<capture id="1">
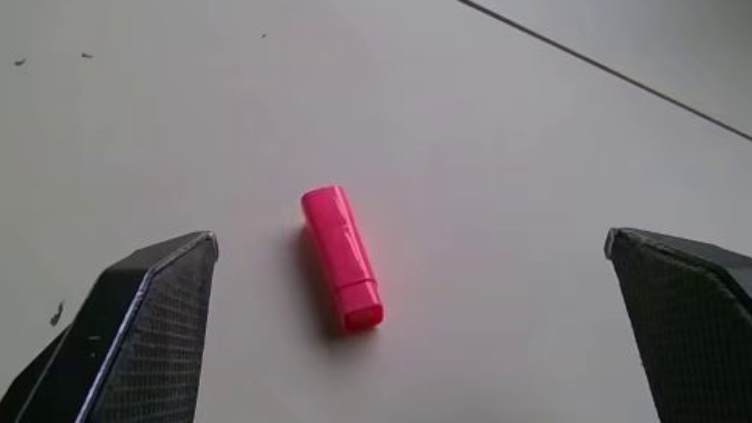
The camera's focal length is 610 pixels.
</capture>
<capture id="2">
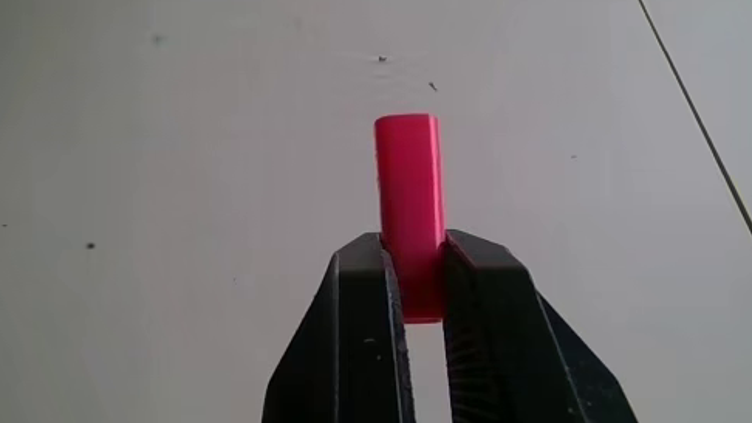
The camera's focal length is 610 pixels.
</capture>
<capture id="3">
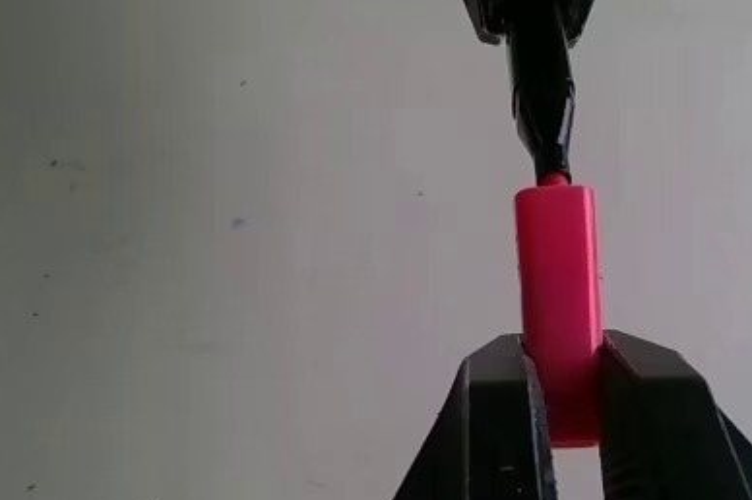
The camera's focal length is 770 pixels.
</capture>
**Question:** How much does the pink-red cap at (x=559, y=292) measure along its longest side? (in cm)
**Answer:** 3.4 cm

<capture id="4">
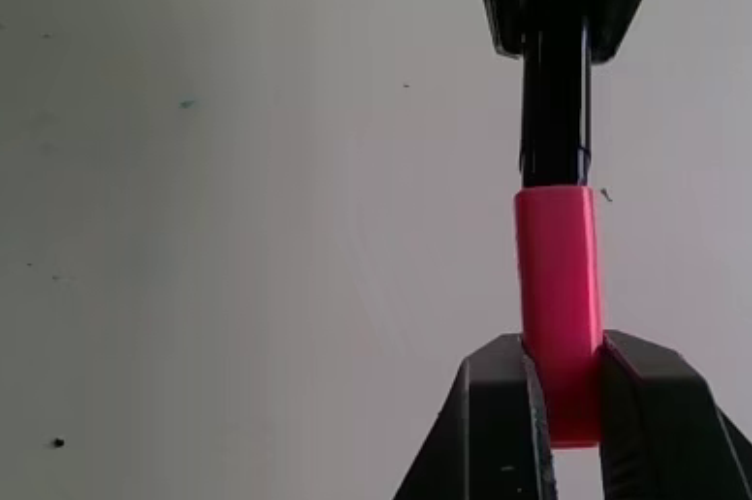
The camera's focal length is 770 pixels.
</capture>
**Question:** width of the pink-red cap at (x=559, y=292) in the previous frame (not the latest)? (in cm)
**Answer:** 1.0 cm

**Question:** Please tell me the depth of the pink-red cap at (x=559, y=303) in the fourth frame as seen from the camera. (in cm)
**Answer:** 9.7 cm

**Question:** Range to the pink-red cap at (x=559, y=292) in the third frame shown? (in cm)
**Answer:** 9.7 cm

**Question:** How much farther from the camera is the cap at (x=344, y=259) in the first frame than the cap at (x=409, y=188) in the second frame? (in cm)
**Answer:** 3.3 cm

